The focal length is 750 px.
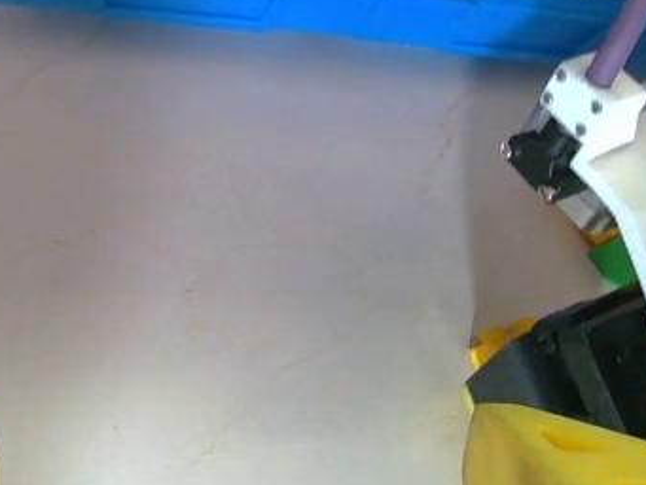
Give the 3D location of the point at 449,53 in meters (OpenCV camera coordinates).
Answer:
(0.061, -0.092, 0.369)

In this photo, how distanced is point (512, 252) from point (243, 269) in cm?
12.4

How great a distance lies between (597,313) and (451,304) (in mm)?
97

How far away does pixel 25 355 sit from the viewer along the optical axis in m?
0.248

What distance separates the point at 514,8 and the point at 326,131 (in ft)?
0.306

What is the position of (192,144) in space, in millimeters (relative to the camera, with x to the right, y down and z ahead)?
(-53, -40, 299)

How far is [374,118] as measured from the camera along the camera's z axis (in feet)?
1.111

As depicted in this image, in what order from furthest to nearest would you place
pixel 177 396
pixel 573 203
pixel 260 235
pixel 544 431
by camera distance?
pixel 260 235 → pixel 177 396 → pixel 573 203 → pixel 544 431

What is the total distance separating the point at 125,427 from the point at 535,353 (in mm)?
134

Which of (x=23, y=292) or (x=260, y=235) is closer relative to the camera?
(x=23, y=292)

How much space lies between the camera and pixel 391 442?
0.953 feet

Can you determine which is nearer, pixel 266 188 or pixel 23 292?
pixel 23 292

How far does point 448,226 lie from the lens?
33.4 cm

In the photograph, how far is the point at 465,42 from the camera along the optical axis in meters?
0.335

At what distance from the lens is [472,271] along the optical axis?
331mm

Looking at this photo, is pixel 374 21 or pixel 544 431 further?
pixel 374 21

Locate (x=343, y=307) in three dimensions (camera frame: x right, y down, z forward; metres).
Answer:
(0.007, 0.025, 0.301)

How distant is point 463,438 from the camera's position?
0.992 ft

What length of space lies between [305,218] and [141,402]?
9.9 cm

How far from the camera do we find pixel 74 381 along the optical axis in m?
0.252

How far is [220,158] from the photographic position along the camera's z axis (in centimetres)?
30.2

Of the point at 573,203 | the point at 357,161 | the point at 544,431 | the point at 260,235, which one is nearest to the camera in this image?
the point at 544,431

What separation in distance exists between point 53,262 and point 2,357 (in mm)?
38
